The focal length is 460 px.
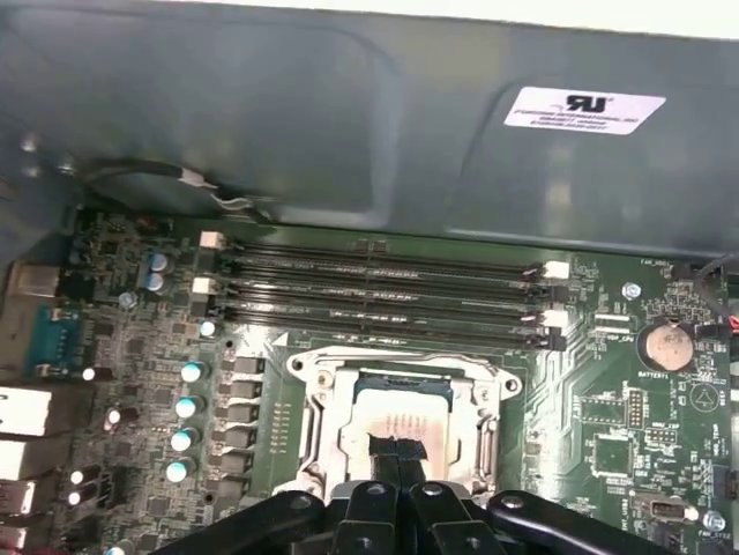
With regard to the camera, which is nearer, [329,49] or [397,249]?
[329,49]

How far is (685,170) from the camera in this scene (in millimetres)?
127

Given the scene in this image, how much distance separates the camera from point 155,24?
3.57 inches

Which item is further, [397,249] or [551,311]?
[397,249]

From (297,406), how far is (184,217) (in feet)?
0.341

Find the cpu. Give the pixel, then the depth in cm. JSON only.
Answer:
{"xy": [402, 419], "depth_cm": 19.4}

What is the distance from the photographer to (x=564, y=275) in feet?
0.630

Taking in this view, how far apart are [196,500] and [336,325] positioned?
0.320ft

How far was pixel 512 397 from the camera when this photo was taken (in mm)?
202

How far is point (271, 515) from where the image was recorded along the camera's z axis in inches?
3.96

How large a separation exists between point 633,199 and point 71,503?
246 mm

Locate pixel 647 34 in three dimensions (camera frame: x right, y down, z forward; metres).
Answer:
(0.040, -0.036, 0.065)

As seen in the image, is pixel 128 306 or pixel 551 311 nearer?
pixel 551 311

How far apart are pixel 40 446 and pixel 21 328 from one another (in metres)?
0.050

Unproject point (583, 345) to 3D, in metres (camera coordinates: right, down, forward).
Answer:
(0.097, 0.027, 0.205)

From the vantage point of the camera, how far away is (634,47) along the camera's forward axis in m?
0.081

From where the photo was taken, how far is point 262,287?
0.210 m

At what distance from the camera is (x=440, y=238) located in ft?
0.699
